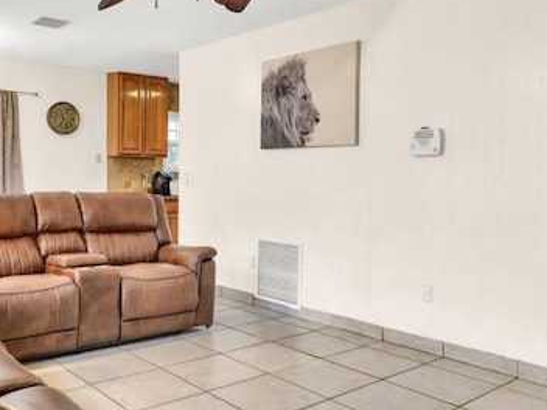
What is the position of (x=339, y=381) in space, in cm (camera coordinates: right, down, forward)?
(36, 97, 316)

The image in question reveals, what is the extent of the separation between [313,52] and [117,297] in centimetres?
232

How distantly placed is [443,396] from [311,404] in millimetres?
703

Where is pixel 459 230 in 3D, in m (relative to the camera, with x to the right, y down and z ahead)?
(1.12, 0.15, 3.55)

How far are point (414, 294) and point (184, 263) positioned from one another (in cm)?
161

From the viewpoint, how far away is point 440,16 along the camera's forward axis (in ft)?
11.8

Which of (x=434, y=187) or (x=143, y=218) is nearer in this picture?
(x=434, y=187)

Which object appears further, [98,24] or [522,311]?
[98,24]

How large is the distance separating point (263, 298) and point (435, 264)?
166cm

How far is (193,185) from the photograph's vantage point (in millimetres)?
5513

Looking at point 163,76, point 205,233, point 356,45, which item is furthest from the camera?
point 163,76

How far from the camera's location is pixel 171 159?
7808 millimetres

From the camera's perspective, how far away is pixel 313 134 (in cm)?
433

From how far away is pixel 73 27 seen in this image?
472cm

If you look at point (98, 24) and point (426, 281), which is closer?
point (426, 281)

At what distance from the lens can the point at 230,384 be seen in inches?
120

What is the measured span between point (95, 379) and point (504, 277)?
239 centimetres

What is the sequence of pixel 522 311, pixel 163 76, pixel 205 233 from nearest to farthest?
pixel 522 311
pixel 205 233
pixel 163 76

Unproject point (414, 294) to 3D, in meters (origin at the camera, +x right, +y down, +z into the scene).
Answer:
(0.91, 0.58, 3.78)

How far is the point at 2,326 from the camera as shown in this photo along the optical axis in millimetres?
3114

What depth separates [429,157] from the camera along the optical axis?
145 inches

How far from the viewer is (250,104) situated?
4.87 m

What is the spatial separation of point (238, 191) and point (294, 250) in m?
0.85
